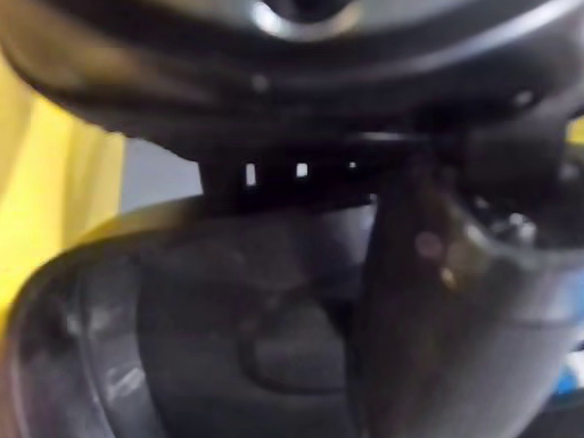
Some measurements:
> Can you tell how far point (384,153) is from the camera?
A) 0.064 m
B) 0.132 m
A) 0.064 m
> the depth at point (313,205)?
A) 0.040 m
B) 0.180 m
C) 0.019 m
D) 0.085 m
D) 0.085 m
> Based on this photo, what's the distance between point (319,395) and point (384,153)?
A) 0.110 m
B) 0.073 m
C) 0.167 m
B) 0.073 m
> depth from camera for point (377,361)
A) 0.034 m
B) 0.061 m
B) 0.061 m
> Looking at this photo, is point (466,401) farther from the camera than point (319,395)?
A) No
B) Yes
A) No
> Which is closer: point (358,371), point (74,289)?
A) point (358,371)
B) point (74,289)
A) point (358,371)
